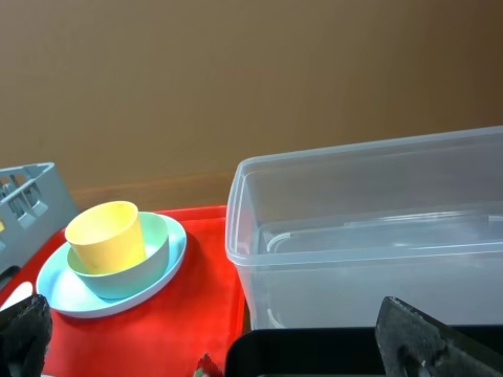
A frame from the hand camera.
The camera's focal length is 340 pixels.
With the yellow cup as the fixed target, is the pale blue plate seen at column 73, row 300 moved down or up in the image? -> Up.
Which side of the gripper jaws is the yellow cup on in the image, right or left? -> Left.
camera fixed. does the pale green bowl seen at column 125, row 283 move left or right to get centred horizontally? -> Right.
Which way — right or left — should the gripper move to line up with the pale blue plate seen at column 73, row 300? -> Left.
